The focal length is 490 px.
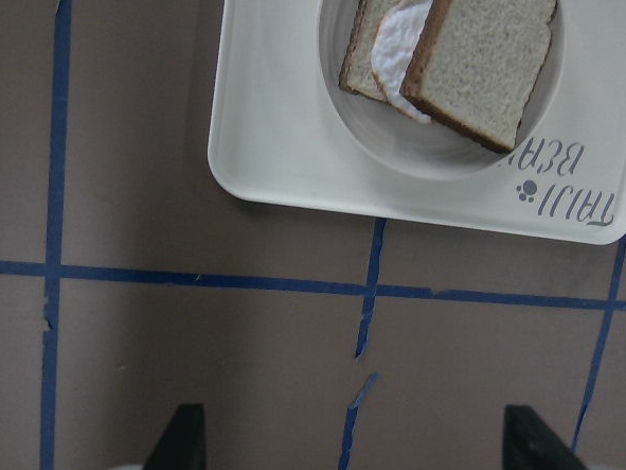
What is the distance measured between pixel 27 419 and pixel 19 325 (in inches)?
2.91

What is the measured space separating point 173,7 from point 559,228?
36.0cm

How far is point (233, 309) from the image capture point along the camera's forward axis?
14.94 inches

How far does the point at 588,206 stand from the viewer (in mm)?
439

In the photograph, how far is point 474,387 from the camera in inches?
17.49

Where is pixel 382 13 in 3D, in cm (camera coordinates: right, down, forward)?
(4.9, -15.6, 34.8)

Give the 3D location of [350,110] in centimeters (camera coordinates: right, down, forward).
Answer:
(2.8, -9.4, 37.3)

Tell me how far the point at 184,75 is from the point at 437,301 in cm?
26.9

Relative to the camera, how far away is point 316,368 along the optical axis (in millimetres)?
401

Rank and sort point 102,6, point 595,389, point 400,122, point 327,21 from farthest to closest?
point 595,389, point 400,122, point 327,21, point 102,6

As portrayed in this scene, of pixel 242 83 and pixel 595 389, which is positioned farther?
pixel 595 389

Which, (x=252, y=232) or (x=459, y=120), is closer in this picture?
(x=459, y=120)

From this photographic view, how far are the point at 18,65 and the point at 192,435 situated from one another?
295 millimetres

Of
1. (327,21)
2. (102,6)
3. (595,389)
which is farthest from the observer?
(595,389)

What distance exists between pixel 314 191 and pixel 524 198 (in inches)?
7.36

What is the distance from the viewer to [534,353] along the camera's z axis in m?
0.455

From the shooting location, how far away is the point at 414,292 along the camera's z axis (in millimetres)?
413

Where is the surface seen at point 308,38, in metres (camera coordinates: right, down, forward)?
(-0.003, -0.142, 0.358)

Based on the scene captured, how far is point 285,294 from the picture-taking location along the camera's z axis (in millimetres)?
386

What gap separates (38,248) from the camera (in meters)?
0.341

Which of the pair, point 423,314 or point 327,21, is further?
point 423,314

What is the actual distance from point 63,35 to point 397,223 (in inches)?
10.76

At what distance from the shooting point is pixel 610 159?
1.427 feet
